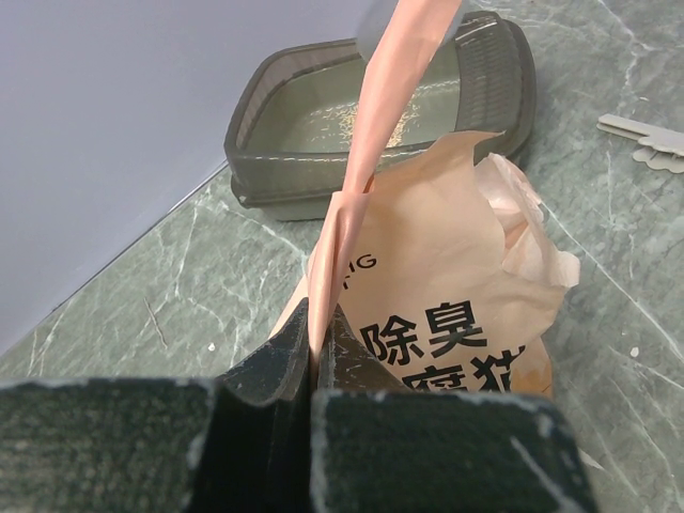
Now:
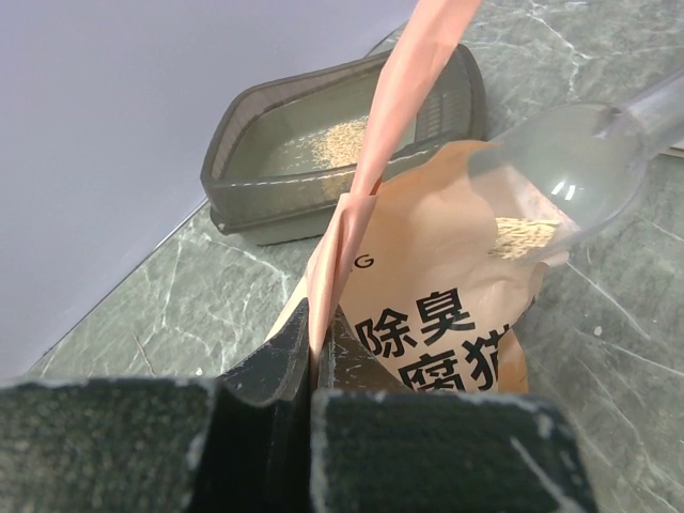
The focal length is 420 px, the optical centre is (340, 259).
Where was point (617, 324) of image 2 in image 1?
[656, 347]
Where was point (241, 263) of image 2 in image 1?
[258, 237]
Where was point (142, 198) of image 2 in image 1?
[159, 158]
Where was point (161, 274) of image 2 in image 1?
[176, 240]
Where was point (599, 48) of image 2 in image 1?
[662, 39]
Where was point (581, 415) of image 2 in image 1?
[609, 438]
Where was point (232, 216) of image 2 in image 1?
[254, 189]
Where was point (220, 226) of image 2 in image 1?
[241, 198]
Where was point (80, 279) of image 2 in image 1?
[92, 238]
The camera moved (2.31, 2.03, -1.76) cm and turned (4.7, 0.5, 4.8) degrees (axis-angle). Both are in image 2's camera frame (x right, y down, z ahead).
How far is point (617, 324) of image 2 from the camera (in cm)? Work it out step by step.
Same point in image 1: (656, 347)
Lens distortion: small
With the camera's turn undone = (656, 347) rotated by (-4.7, -0.5, -4.8) degrees = (664, 356)
Disparity in x = 664 - 617 = 47 px
Pixels from centre = 664 - 340 = 324 px
Depth = (focal length * move right - pixels from centre * move ahead) / disparity = (420 * 2.31 - 324 * (-1.76)) / 47 = (970.2 - (-570.24)) / 47 = 1540.44 / 47 = 32.8 cm
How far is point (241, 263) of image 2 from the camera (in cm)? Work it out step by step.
Same point in image 1: (258, 237)
Lens distortion: small
With the camera's turn undone = (258, 237) rotated by (-4.7, -0.5, -4.8) degrees = (254, 279)
Disparity in y = 279 - 263 = 16 px
Pixels from centre = 279 - 259 = 20 px
Depth = (focal length * move down - pixels from centre * move ahead) / disparity = (420 * 2.03 - 20 * (-1.76)) / 16 = (852.6 - (-35.2)) / 16 = 887.8 / 16 = 55.5 cm
